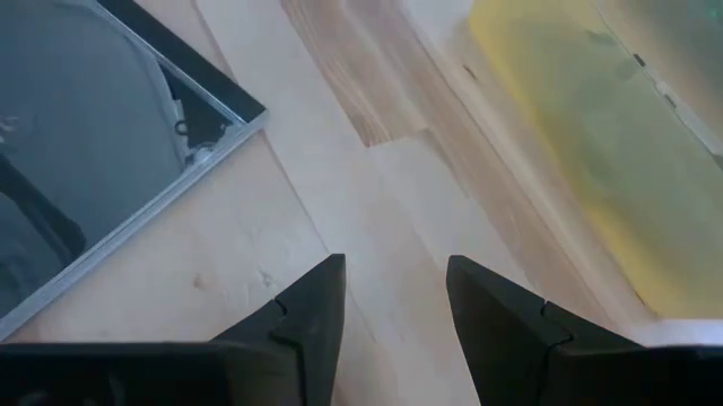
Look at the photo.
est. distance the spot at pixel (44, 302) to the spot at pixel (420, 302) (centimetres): 13.3
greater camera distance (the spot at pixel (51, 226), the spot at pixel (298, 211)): spot at pixel (298, 211)
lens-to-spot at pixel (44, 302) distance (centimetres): 11.3
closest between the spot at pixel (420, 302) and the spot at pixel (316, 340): spot at pixel (316, 340)
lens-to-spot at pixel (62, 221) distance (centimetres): 12.2
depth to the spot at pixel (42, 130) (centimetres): 13.1
